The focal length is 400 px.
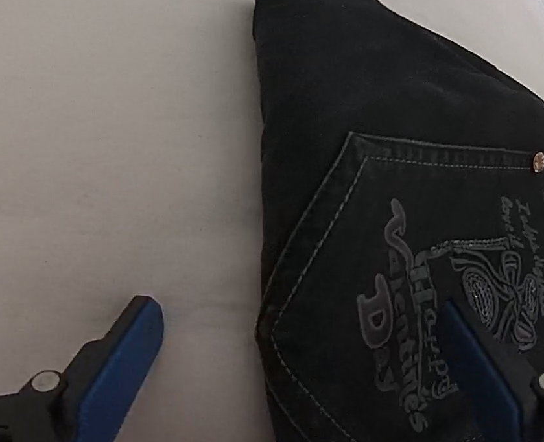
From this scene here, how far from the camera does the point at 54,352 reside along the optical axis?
0.112m

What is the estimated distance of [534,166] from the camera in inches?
6.58

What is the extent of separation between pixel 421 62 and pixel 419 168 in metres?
0.055

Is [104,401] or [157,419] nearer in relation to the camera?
[104,401]

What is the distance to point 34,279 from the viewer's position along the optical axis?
116 mm

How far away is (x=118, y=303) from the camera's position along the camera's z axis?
0.126m

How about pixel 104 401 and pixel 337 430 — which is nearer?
pixel 104 401

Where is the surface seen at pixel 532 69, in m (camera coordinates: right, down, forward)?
(0.239, -0.136, 0.289)

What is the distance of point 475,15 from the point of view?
0.892 ft

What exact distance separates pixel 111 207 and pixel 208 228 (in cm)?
3.6

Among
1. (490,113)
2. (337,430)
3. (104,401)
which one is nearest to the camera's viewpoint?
(104,401)

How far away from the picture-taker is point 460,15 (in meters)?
0.259

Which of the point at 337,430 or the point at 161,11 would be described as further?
the point at 161,11

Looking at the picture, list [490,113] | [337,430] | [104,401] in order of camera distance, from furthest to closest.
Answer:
1. [490,113]
2. [337,430]
3. [104,401]

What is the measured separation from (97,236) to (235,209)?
0.052m

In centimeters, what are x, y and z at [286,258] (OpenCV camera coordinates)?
(0.4, 1.1, 12.1)

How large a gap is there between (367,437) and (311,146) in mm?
99

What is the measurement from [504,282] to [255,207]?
110 mm

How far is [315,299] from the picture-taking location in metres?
0.120

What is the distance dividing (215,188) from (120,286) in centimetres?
5.1

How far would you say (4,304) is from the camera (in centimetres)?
10.9

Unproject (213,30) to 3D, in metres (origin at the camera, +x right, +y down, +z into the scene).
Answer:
(-0.028, -0.087, 0.167)

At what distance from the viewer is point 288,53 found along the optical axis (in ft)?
0.466
